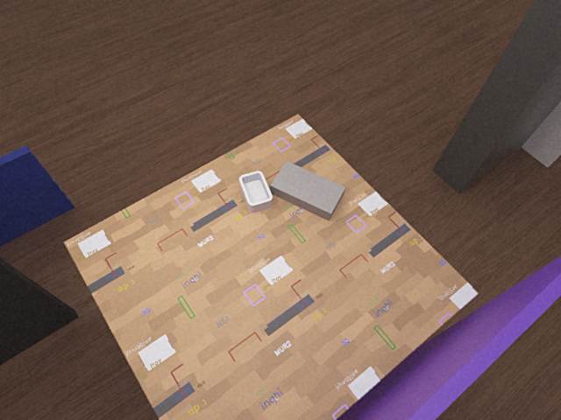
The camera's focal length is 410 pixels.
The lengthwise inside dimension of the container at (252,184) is 9.0 cm.
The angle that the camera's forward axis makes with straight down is 30°.
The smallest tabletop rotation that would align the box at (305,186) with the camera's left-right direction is 28°.
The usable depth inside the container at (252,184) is 3.5 cm.
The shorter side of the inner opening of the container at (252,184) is 5.4 cm.
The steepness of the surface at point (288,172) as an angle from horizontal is 0°.
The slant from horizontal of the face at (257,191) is 0°.
